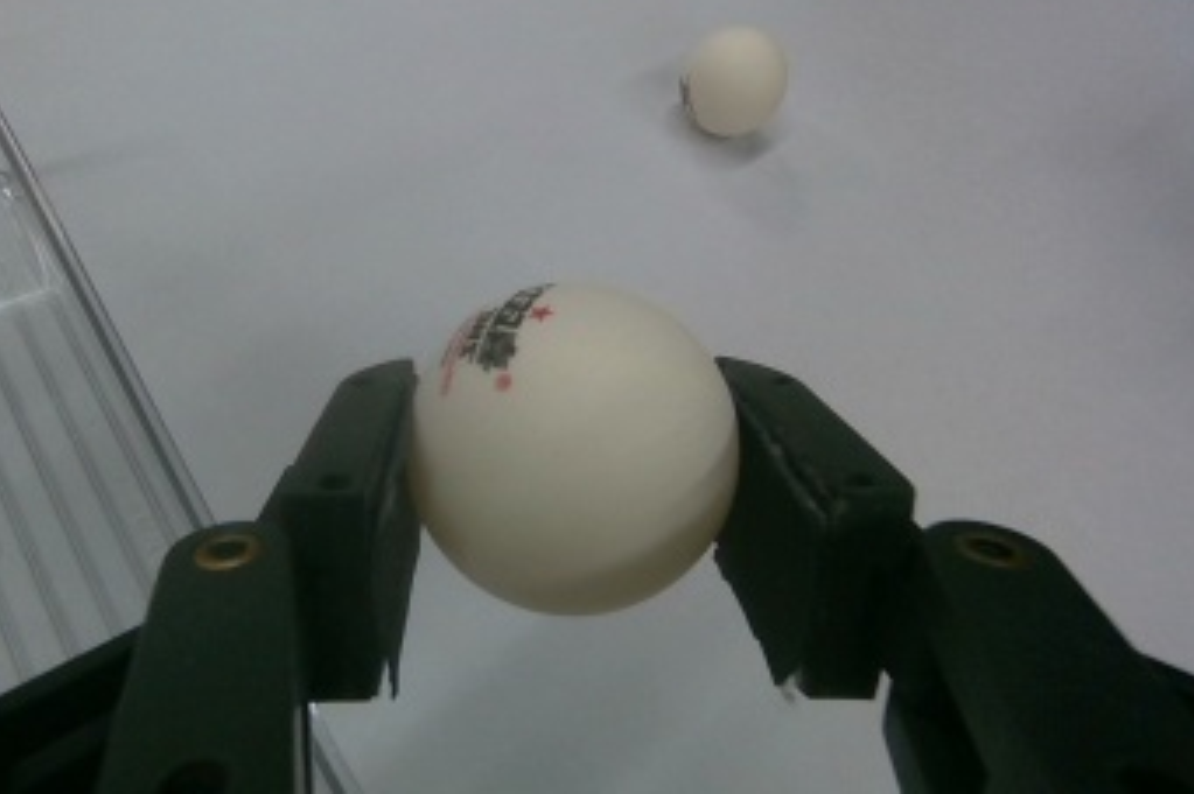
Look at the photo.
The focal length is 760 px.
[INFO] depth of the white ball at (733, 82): 27.9 cm.
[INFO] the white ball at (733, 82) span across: 3.7 cm.
